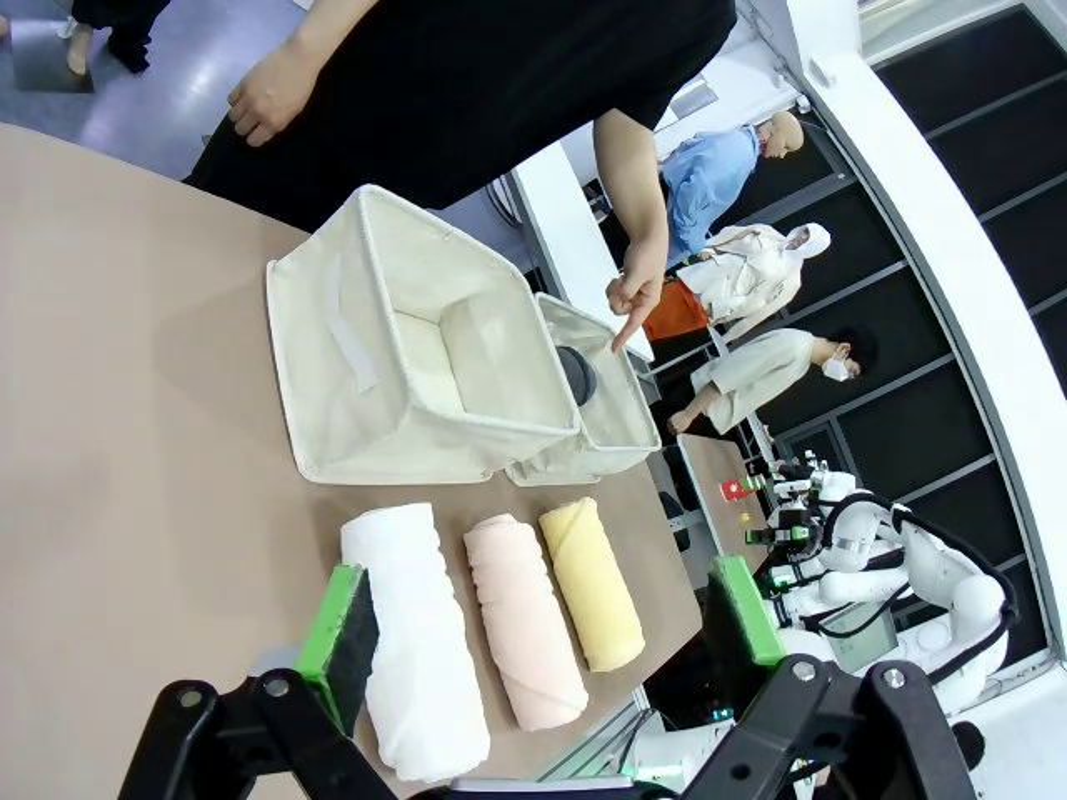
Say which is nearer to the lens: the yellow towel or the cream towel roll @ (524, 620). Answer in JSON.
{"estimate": "cream towel roll"}
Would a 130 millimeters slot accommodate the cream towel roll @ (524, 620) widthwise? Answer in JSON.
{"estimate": true}
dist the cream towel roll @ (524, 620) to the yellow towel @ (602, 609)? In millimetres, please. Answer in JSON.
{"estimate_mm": 172}
